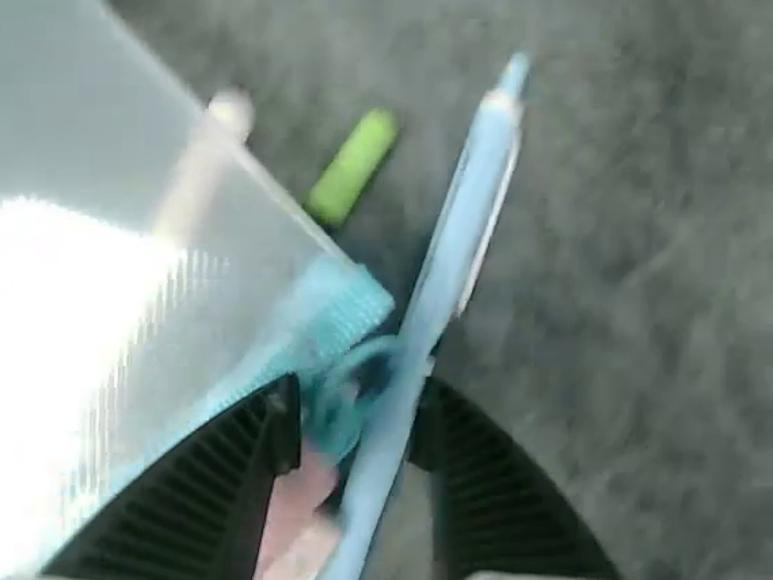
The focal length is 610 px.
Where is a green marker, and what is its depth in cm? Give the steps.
Pixel: (353, 166)
Endpoints: (317, 220), (389, 112)
Span in the image = √((389 - 317)² + (220 - 112)²) = 130 px
Physical span ≈ 3.2 cm
Depth = focal length · physical span / span in the image = 610 · 3.2 / 130 = 15.0 cm
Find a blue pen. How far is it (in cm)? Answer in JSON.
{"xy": [448, 247], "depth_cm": 14.7}
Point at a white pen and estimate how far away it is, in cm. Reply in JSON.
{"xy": [206, 159], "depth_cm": 14.4}
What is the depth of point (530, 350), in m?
0.158
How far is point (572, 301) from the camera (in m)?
0.157
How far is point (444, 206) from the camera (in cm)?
15.0
